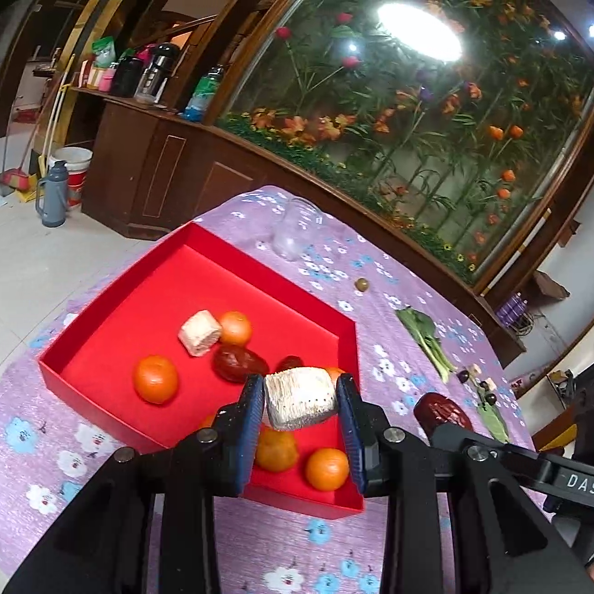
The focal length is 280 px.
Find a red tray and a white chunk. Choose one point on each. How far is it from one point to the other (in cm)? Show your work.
Red tray: at (193, 271), depth ≈ 28.9 cm
White chunk: at (198, 335), depth ≈ 20.4 cm
Gap across the image ≈ 7.2 cm
Depth gap = 28.9 − 20.4 = 8.5 cm
Total distance = √(gap across the image² + depth gap²) = √(7.2² + 8.5²) = 11.1 cm
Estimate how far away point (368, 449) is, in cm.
7.4
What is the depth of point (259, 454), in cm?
17.1
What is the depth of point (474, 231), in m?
1.388
